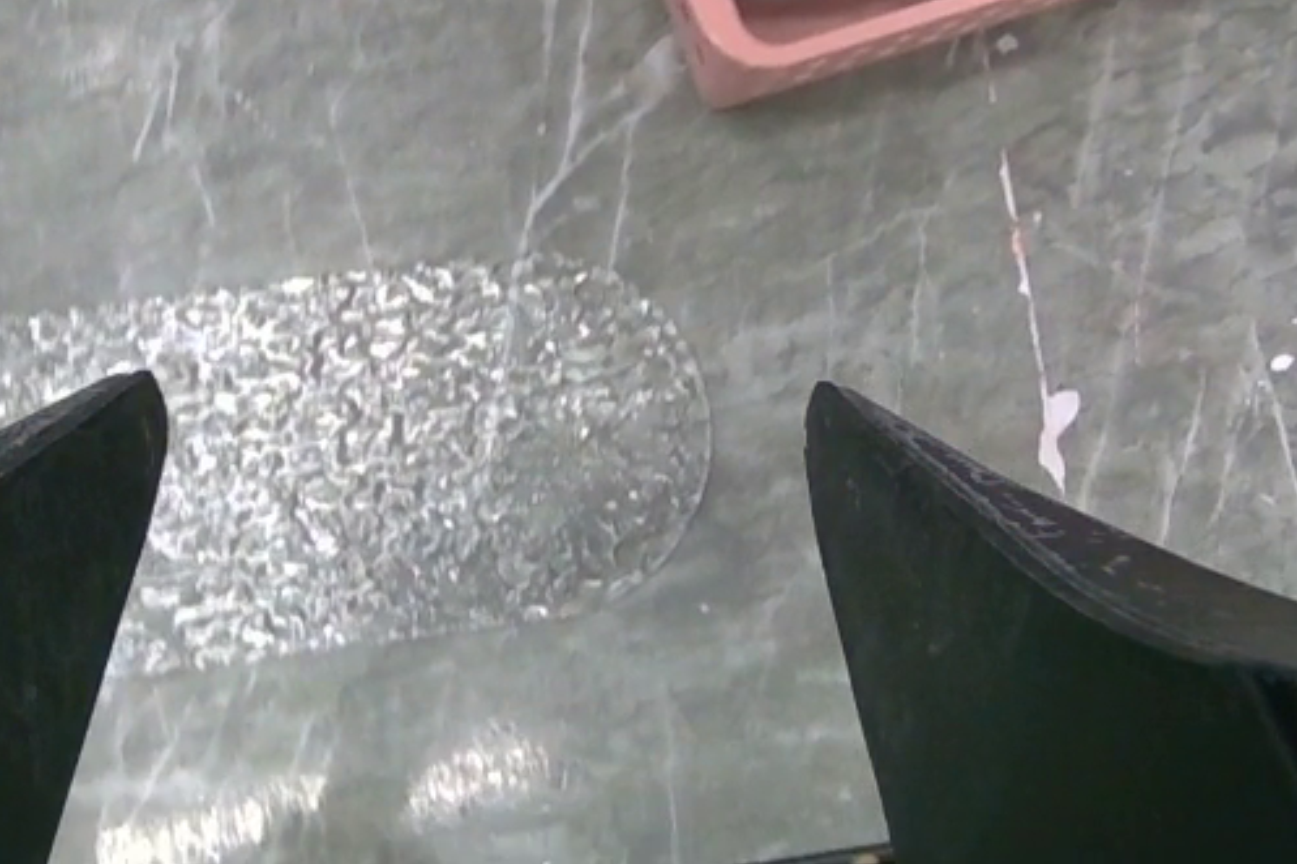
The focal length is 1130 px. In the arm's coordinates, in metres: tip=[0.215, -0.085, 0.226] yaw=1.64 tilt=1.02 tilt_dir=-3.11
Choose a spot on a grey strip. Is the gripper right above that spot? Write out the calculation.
Grey strip: pixel (434, 478)
Going straight down, the gripper lands at: (459, 415)
Offset right in the image ≈ -0.008 m
Offset up in the image ≈ -0.020 m
Image right, in the arm's axes = (cos(yaw), sin(yaw)) = (cos(1.64), sin(1.64)) = (-0.069, 0.998)
Image up, in the arm's axes = (-sin(yaw), cos(yaw)) = (-0.998, -0.069)
Move = offset right × image right + offset up × image up = -0.008 × (-0.069, 0.998) + (-0.020) × (-0.998, -0.069) = (0.021, -0.007) m
Target = tip + move = (0.215, -0.085) + (0.021, -0.007) = (0.236, -0.092) m
Distance to move = √(0.021² + (-0.007)²) = 0.022 m
Lined up (within 0.02 m)? 0.022 ≥ 0.02, so no
